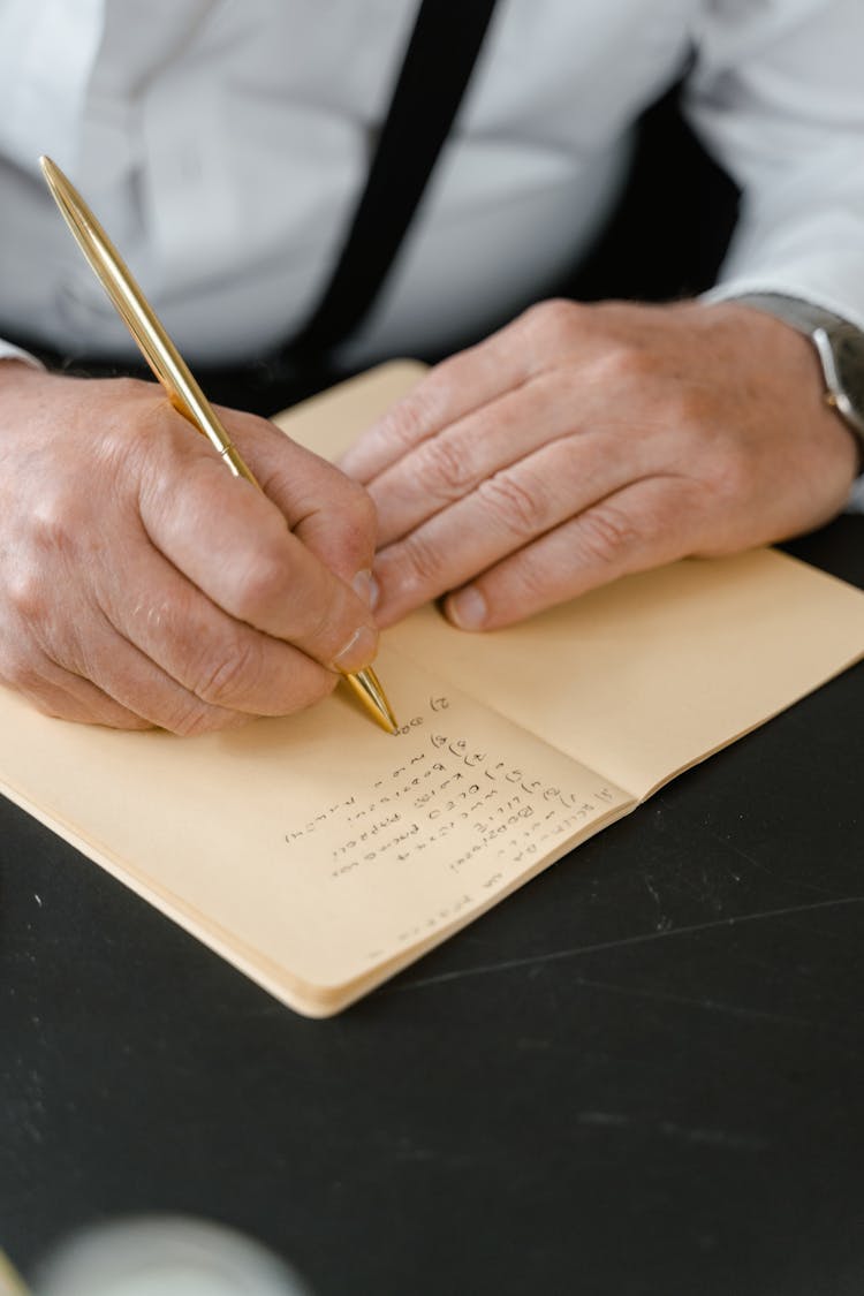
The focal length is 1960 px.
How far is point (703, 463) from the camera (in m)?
0.427
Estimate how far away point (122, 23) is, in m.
0.463
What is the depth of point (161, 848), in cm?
35.2
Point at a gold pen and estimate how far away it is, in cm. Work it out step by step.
Position in the image: (171, 371)
Edge pixels: (43, 157), (393, 733)
Size in pixels = √((393 - 43)² + (733 - 157)²) = 674 px
Physical size ≈ 12.8 cm
Distance = focal length × physical size / size in pixels = 1960 × 12.8 / 674 = 37.2 cm
